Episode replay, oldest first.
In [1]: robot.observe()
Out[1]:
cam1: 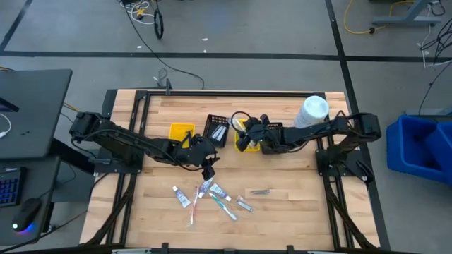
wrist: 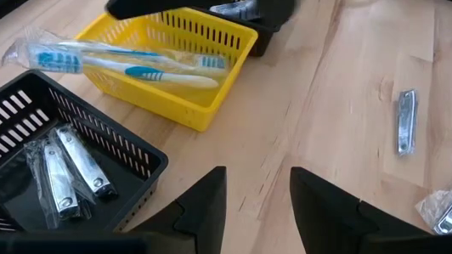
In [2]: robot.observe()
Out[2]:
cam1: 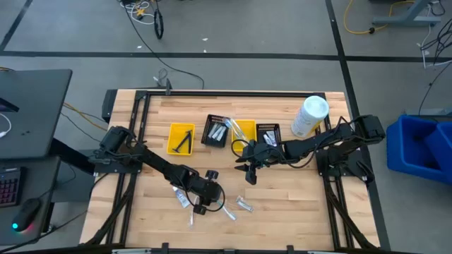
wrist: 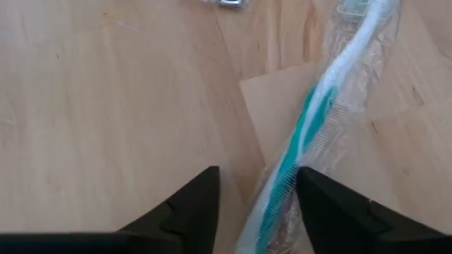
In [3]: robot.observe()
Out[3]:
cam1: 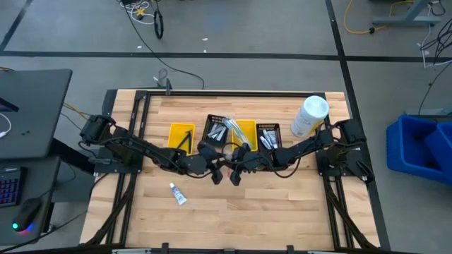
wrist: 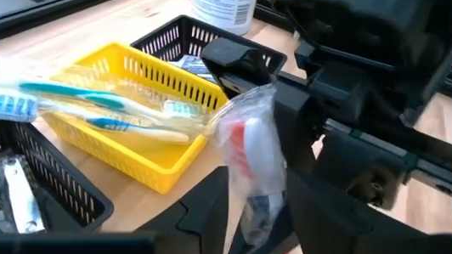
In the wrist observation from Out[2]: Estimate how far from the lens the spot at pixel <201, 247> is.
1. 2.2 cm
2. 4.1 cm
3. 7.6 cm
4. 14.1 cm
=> 3. 7.6 cm
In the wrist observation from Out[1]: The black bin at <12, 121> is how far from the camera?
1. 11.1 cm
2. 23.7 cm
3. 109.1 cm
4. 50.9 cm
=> 2. 23.7 cm
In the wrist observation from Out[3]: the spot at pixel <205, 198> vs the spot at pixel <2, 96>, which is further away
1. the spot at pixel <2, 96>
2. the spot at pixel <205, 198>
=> 1. the spot at pixel <2, 96>
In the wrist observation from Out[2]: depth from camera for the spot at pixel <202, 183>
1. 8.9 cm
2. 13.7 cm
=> 1. 8.9 cm
